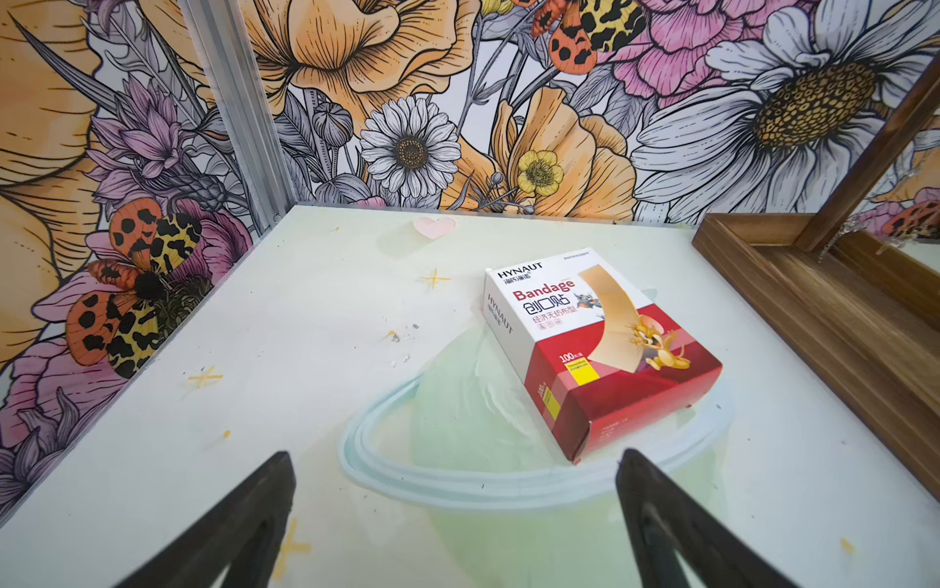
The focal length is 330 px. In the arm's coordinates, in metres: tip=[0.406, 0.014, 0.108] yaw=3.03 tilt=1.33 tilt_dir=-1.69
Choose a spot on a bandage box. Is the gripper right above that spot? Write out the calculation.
Bandage box: pixel (605, 360)
Where the gripper would land: (455, 565)
Offset right in the image ≈ 0.091 m
Offset up in the image ≈ 0.086 m
Image right, in the arm's axes = (cos(yaw), sin(yaw)) = (cos(3.03), sin(3.03)) = (-0.994, 0.111)
Image up, in the arm's axes = (-sin(yaw), cos(yaw)) = (-0.111, -0.994)
Move = offset right × image right + offset up × image up = 0.091 × (-0.994, 0.111) + 0.086 × (-0.111, -0.994) = (-0.100, -0.075) m
Target = tip + move = (0.406, 0.014) + (-0.100, -0.075) = (0.306, -0.061) m
Distance to move = √((-0.100)² + (-0.075)²) = 0.125 m
Lined up (within 0.02 m)? 0.125 ≥ 0.02, so no
